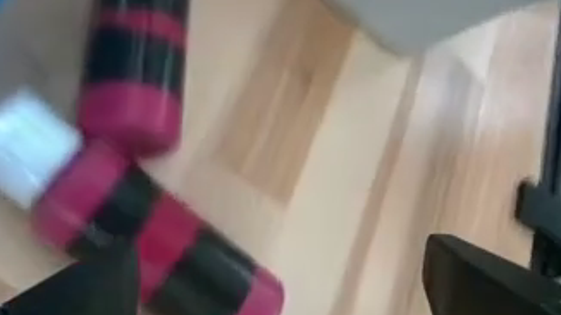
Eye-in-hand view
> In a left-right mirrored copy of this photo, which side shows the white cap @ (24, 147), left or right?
Right
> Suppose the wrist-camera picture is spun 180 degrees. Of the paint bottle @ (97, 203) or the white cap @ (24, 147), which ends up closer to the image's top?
The paint bottle
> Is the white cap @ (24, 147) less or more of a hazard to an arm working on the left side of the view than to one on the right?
More
